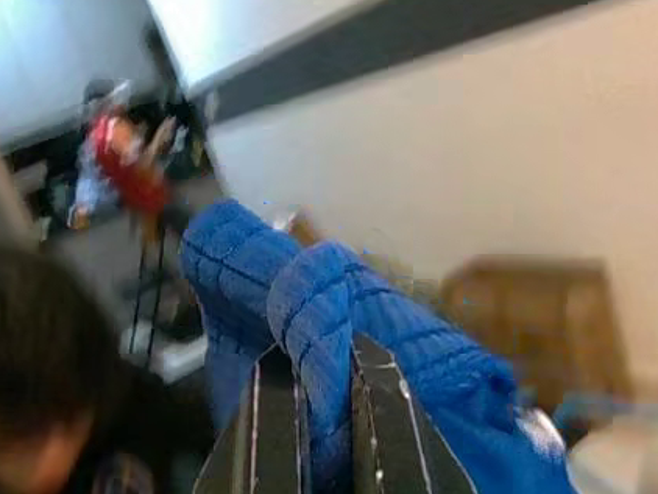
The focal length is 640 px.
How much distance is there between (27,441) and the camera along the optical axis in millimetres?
516

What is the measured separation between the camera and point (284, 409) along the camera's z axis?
8.0 centimetres

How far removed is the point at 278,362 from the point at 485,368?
0.045 meters

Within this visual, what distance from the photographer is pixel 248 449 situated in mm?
74

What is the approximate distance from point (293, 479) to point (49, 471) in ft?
1.876

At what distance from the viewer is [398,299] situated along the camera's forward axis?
123mm

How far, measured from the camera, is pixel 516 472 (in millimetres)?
109

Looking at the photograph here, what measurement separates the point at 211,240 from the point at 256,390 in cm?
5.9

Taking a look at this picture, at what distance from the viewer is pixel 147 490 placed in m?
0.722

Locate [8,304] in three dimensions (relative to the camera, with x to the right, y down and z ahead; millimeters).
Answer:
(-277, 50, 524)

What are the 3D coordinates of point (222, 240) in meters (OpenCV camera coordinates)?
(-0.023, -0.001, 0.134)

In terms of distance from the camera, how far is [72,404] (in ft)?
1.709

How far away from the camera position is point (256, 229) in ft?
0.431

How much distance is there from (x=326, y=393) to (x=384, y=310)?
0.033m

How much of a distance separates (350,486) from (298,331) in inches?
0.93

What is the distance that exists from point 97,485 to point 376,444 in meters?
0.710

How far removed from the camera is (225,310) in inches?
5.15

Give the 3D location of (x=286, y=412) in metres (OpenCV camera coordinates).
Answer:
(-0.005, 0.021, 0.080)
